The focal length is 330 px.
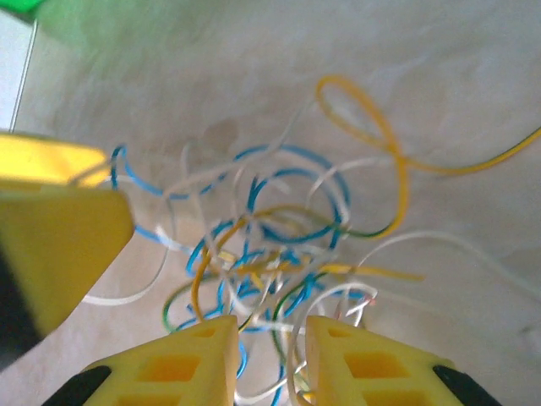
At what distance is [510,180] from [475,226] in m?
0.017

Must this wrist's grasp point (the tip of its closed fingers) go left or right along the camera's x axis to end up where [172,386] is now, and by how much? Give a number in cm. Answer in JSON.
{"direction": "left", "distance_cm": 1.8}

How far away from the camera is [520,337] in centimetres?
9.5

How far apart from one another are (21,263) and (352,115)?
12.1 cm

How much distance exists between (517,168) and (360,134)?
5.4 centimetres

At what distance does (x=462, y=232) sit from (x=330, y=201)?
0.049 metres

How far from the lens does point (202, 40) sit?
20.3cm

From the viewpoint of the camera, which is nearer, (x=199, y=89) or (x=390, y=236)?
(x=390, y=236)

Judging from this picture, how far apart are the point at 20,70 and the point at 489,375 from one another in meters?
0.496

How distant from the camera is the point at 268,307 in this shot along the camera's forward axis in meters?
0.145

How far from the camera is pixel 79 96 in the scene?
0.291 meters

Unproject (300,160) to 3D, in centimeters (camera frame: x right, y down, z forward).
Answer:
(1.3, -2.1, 14.8)

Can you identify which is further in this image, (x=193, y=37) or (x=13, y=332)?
(x=193, y=37)

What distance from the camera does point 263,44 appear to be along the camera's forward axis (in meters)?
0.173

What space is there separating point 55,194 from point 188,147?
119 mm

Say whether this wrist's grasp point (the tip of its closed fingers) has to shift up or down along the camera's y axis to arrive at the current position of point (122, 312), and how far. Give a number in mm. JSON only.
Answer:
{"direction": "down", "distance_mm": 30}

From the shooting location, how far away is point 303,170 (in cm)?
14.7

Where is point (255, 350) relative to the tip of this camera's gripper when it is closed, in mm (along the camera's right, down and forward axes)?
(-7, 28, 52)

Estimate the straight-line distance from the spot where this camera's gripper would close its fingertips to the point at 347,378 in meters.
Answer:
0.036

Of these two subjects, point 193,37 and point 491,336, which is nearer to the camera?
point 491,336

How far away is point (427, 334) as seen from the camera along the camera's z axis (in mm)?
109

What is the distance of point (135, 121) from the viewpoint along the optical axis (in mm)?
231

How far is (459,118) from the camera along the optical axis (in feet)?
0.374

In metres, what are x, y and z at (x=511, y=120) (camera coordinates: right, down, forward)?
(0.077, -0.027, 0.105)

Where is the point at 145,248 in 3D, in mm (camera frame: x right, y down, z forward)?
(-76, 25, 202)

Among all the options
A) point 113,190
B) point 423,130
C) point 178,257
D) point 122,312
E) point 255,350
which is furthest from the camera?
point 122,312

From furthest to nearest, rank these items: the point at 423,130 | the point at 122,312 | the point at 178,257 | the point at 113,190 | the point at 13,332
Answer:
the point at 122,312
the point at 178,257
the point at 423,130
the point at 113,190
the point at 13,332
